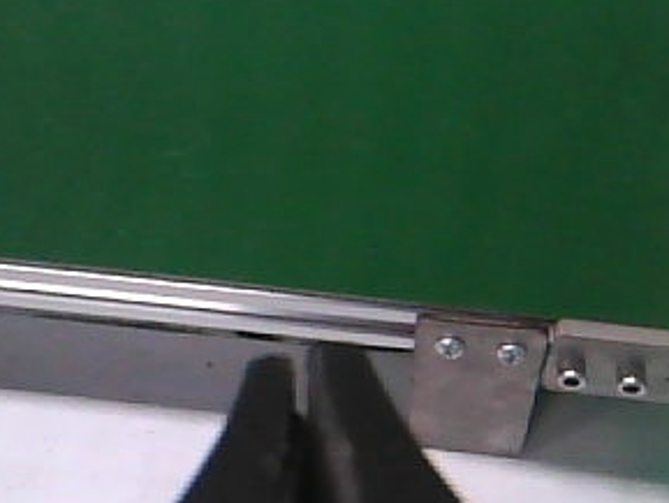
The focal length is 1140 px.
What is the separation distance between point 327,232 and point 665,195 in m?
0.092

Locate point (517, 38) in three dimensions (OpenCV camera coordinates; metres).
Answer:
(0.056, -0.065, 0.346)

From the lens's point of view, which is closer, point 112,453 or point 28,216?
point 28,216

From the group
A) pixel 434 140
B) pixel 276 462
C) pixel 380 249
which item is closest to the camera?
pixel 276 462

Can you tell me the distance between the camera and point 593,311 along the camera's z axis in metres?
0.292

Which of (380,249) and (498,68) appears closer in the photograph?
(380,249)

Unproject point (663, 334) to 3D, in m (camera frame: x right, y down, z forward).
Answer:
(0.081, 0.020, 0.288)

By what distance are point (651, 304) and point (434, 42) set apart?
0.104 m

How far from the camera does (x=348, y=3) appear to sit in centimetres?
35.4

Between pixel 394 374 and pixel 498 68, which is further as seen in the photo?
pixel 498 68

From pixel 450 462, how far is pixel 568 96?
4.44 inches

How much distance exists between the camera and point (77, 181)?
0.313 metres

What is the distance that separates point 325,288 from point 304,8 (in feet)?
0.337

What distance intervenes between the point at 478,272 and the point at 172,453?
0.110m

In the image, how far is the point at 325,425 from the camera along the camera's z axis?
0.096 meters

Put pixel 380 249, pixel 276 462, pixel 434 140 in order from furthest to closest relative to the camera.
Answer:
pixel 434 140, pixel 380 249, pixel 276 462

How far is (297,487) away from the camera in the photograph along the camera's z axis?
8.9 cm

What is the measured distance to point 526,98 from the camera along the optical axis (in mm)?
333

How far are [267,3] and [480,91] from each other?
7.4cm

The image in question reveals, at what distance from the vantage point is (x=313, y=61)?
0.340m

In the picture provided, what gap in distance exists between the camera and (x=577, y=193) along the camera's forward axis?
314mm

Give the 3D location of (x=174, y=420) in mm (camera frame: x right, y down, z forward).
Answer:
(-48, 50, 350)

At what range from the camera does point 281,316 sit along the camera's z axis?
0.300 m
